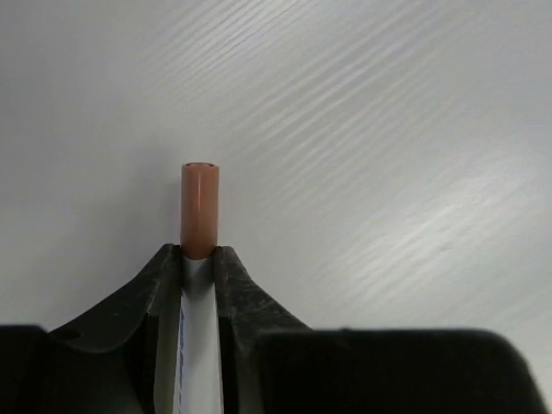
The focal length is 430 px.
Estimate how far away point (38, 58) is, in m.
0.147
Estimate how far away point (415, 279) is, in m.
0.166
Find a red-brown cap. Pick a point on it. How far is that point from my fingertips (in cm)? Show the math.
Where the fingertips would meet: at (197, 254), depth ~ 14.9 cm
Red-brown cap: at (201, 176), depth ~ 12.9 cm
Forward = object depth - fingertip depth = 12.9 - 14.9 = -2.0 cm
Right of the fingertips ~ 0.2 cm
Down from the fingertips ~ -2.6 cm
Total distance = sqrt(forward**2 + right**2 + down**2) = sqrt((-2.0)**2 + 0.2**2 + (-2.6)**2) = 3.3 cm
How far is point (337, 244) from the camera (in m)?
0.163
